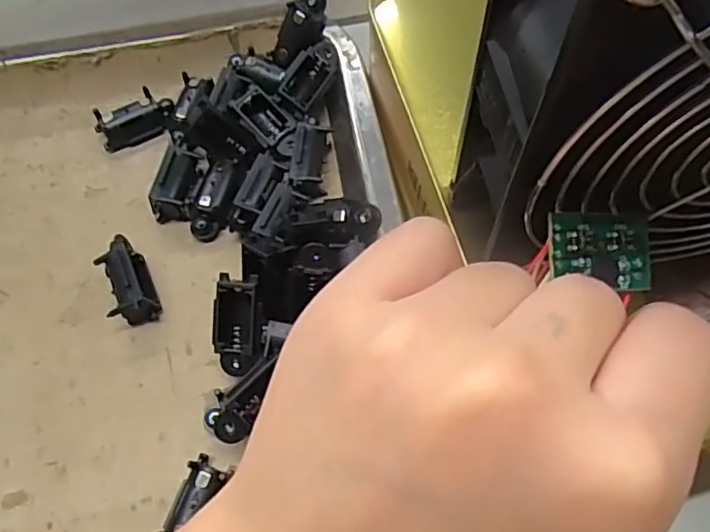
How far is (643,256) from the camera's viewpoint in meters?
0.152

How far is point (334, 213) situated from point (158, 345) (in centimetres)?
8.6

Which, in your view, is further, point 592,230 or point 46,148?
point 46,148

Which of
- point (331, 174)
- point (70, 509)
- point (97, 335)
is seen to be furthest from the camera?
point (331, 174)

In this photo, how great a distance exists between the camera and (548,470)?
89mm

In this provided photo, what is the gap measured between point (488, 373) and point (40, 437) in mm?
194

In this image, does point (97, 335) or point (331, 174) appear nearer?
point (97, 335)

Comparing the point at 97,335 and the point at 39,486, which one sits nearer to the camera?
the point at 39,486

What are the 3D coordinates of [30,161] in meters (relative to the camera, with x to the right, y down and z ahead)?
(-0.147, -0.047, 0.276)

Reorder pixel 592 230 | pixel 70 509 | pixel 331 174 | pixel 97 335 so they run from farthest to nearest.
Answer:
1. pixel 331 174
2. pixel 97 335
3. pixel 70 509
4. pixel 592 230

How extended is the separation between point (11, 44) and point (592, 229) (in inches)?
10.56

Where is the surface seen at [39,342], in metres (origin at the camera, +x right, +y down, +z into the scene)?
(-0.123, 0.030, 0.237)

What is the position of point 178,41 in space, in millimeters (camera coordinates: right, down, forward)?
(-81, -103, 281)

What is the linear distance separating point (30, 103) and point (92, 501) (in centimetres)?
18.4

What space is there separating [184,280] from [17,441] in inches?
3.28

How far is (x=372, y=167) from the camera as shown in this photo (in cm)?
24.8

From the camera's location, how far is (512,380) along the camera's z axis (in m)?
0.092

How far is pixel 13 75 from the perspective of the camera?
0.280m

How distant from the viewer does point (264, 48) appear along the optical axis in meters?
0.279

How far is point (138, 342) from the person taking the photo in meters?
0.237

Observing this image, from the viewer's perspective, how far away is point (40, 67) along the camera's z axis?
0.279m

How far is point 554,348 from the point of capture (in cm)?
10.2

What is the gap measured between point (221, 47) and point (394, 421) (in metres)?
0.235
